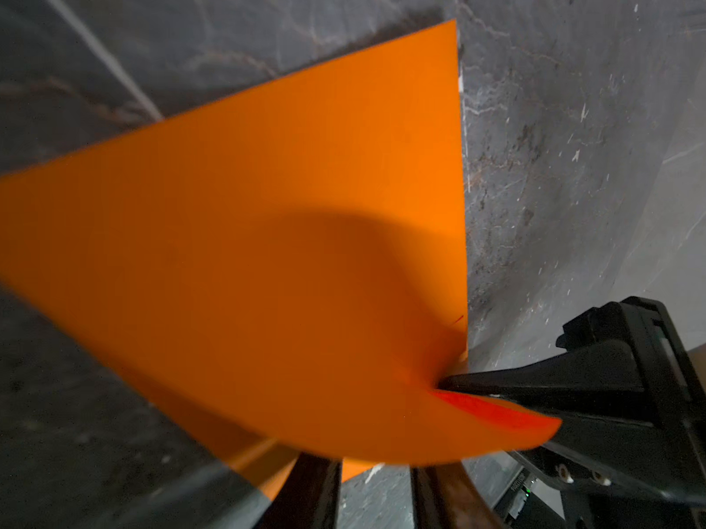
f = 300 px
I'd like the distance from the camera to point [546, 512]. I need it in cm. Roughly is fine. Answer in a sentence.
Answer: The depth is 8 centimetres.
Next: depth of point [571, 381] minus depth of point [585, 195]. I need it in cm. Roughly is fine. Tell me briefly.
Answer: Something like -9 centimetres.
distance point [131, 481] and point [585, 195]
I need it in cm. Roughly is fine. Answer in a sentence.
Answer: It comes to 28 centimetres.
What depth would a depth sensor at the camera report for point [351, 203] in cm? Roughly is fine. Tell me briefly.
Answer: About 7 centimetres.
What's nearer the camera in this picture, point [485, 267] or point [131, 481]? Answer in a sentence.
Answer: That's point [131, 481].
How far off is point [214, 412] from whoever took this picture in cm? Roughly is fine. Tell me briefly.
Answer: Approximately 7 centimetres.
